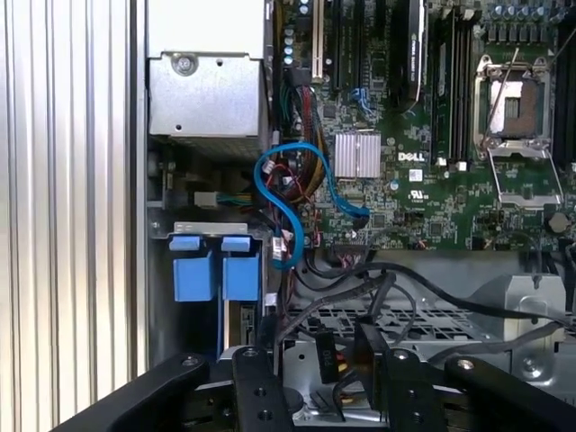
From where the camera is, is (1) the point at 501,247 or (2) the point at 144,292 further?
(1) the point at 501,247

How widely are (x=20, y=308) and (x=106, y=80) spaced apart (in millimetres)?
249

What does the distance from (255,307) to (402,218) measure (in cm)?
19.8

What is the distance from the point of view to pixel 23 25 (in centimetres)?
35.3

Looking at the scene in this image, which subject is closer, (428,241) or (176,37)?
(176,37)

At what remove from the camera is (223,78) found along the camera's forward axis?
20.1 centimetres

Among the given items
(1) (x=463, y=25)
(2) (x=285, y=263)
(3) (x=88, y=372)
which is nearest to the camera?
(2) (x=285, y=263)

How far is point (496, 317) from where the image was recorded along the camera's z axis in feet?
0.941

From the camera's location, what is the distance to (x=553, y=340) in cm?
28.3

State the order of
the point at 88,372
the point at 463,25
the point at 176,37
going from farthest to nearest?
the point at 88,372
the point at 463,25
the point at 176,37

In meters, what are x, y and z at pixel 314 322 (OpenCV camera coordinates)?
(0.024, 0.092, 0.320)

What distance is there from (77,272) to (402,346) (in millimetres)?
321

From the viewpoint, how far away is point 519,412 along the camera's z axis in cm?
8.7

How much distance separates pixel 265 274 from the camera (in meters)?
0.229

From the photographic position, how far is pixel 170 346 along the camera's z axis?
0.845 feet

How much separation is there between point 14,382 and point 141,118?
343mm

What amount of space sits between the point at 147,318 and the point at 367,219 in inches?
8.63

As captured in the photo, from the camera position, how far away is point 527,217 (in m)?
0.360

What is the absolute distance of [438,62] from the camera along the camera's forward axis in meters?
0.337

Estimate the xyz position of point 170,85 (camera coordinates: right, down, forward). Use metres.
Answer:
(-0.066, -0.077, 0.201)

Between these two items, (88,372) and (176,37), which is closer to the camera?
(176,37)

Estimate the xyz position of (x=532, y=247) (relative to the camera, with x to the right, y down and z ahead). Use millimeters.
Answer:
(249, 27, 359)

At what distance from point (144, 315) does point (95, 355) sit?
21.5cm
